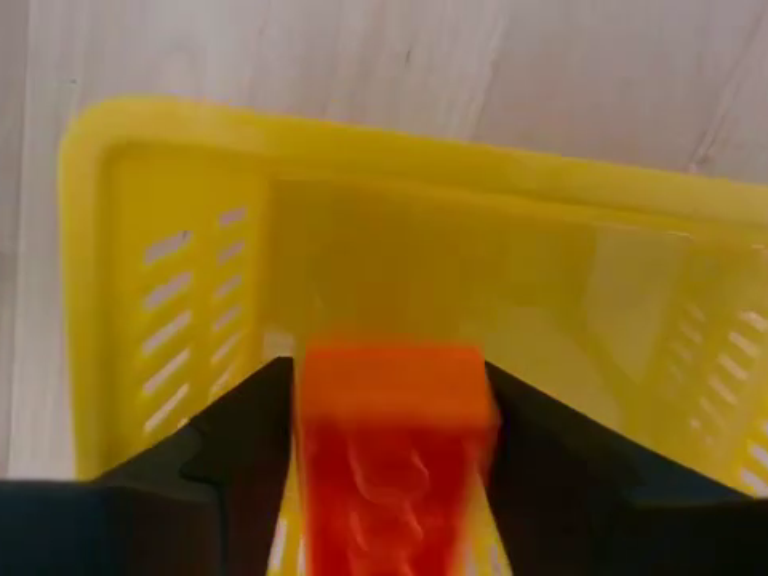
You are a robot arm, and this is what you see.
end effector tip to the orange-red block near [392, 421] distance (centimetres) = 2.8
